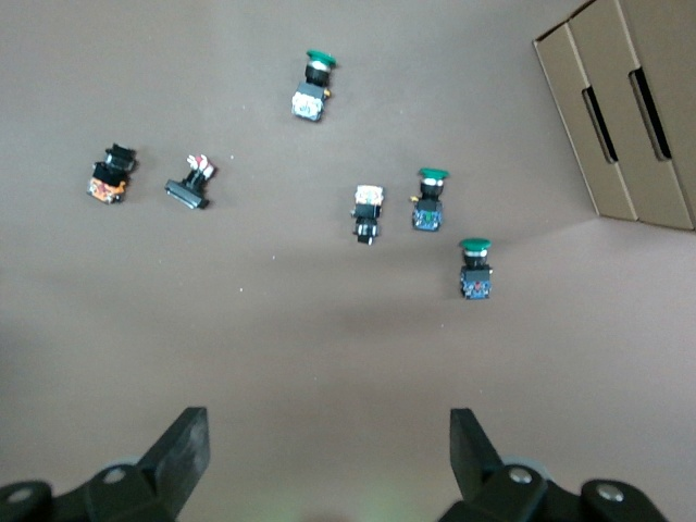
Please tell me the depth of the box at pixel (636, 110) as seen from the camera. 39.4 cm
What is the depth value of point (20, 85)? 55.1 cm
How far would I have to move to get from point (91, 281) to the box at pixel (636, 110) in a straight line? 70.1 cm
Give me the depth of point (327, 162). 55.7 cm
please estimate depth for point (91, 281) 60.6 cm
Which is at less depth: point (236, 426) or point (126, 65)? Point (126, 65)
